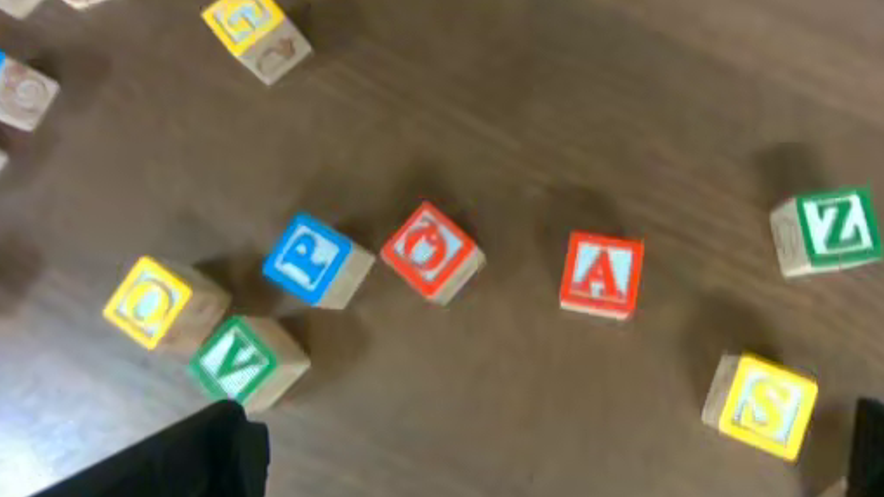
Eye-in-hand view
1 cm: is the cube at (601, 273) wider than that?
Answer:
yes
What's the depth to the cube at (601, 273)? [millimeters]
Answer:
228 mm
